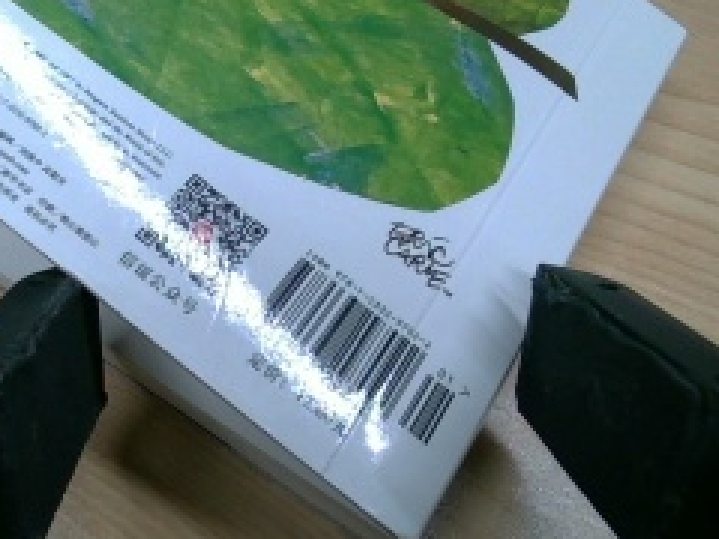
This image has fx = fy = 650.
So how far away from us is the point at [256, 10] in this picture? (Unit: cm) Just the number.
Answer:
11
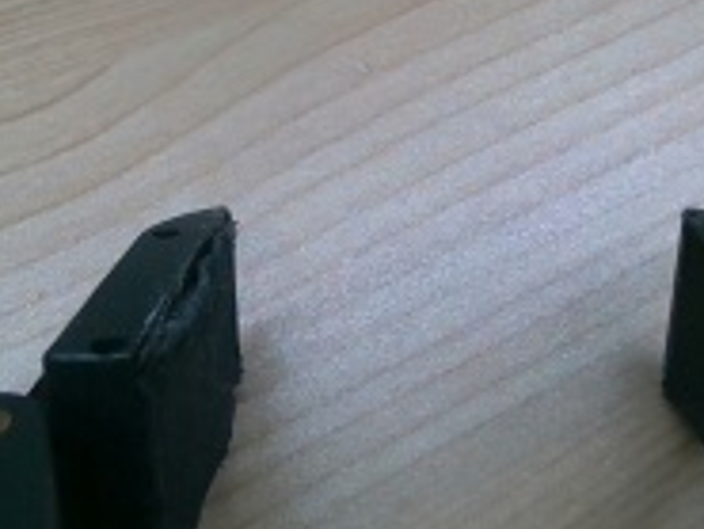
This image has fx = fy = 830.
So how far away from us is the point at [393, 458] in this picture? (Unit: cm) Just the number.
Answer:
10
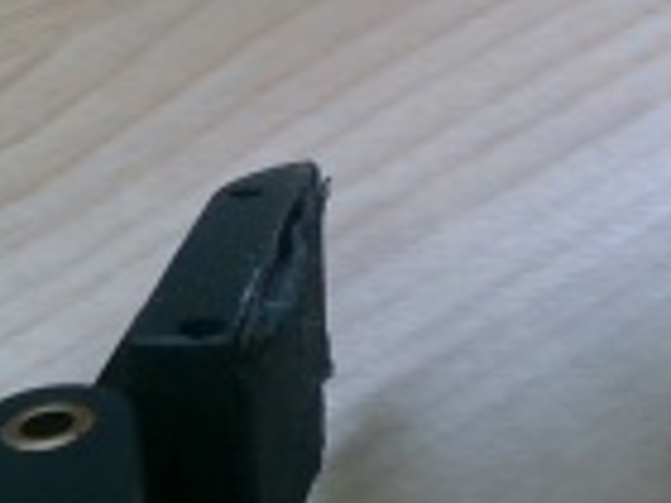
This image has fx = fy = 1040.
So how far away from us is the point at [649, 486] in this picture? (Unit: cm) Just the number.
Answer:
11
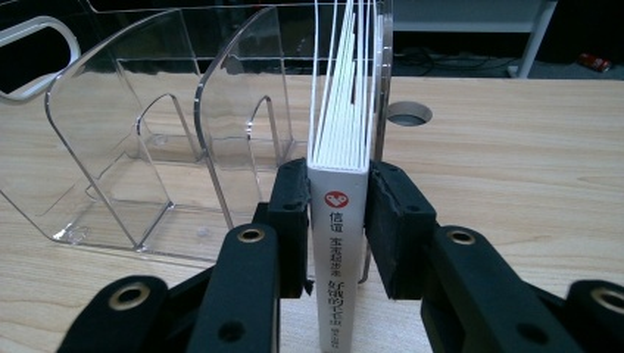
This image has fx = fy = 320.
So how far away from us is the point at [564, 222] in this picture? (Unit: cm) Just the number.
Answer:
22
